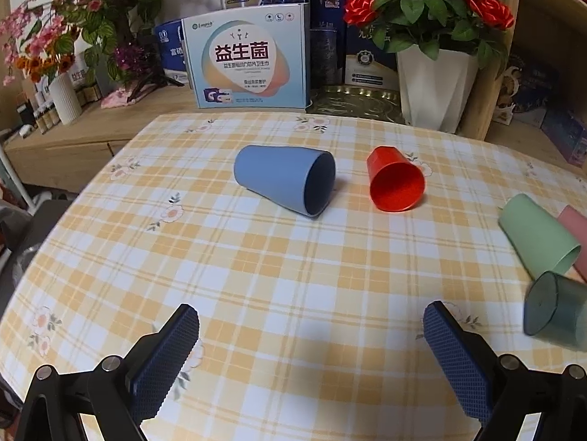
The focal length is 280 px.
Which would be the incorrect pick if the instruction was 'take the one on the right in this view', the green cup at (543, 245) or the blue cup at (294, 177)? The blue cup
Scanning the photo from the right edge inward, does the blue cup at (294, 177) show up earlier than the red cup at (395, 179)? No
Which side of the red cup at (395, 179), right or left in the camera view, faces away from the green cup at (543, 245)? Left
